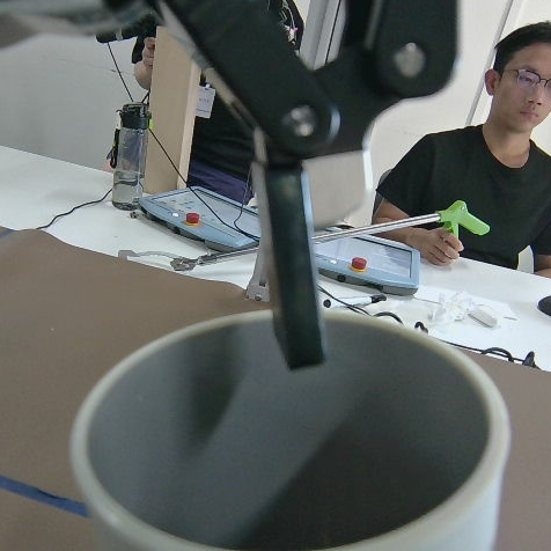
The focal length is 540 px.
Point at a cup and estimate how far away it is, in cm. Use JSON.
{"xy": [210, 446], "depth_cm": 14.3}
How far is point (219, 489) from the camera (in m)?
0.147
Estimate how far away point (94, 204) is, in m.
1.230
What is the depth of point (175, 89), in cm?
125.6
